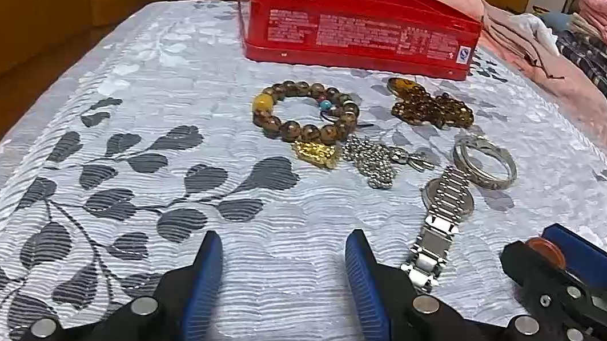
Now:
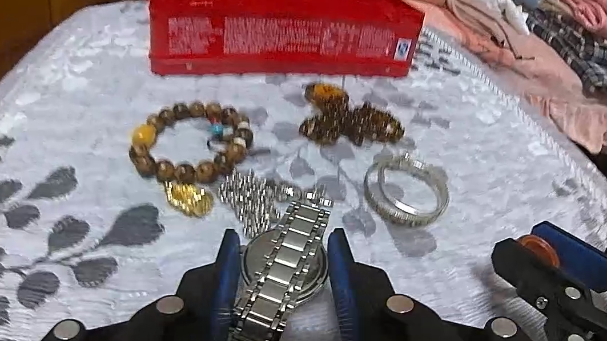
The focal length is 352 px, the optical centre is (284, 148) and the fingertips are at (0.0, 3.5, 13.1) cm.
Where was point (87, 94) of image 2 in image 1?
[189, 70]
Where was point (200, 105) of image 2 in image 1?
[305, 84]
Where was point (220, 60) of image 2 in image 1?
[311, 52]
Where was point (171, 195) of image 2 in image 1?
[301, 150]
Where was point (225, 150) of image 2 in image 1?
[339, 120]
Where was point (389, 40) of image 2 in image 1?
[453, 45]
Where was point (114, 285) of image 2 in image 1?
[264, 220]
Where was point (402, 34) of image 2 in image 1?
[464, 41]
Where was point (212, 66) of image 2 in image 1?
[304, 56]
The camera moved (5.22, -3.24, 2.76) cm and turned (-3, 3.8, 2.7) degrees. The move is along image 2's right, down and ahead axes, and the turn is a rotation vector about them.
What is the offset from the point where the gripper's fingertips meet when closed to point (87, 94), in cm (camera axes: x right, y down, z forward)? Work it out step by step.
In image 1: (189, 70)
Lens distortion: too large to triangulate
Depth by eye ≈ 23.7 cm
Right of the camera ≈ -15.1 cm
Down from the camera ≈ -4.1 cm
Offset = (right, down, depth) - fingertips = (-15.1, -4.1, 23.7) - (0.0, 3.5, 13.1) = (-15.1, -7.6, 10.6) cm
Between the fingers? no
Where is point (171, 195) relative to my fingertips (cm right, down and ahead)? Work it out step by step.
In image 1: (301, 150)
Lens distortion: small
Corrected for the turn = (301, 150) rotated by (3, -3.8, -2.7) degrees = (277, 131)
Parallax in x = 277 - 171 = 106 px
Pixels from centre = 277 - 284 = -7 px
Depth = (focal length × move right - pixels from centre × move ahead) / parallax = (352 × 5.22 - (-7) × 2.76) / 106 = (1837.44 - (-19.32)) / 106 = 1856.76 / 106 = 17.5 cm
Right of the camera ≈ -5.8 cm
Down from the camera ≈ 2.4 cm
Offset = (right, down, depth) - fingertips = (-5.8, 2.4, 17.5) - (0.0, 3.5, 13.1) = (-5.8, -1.1, 4.4) cm
Between the fingers? no
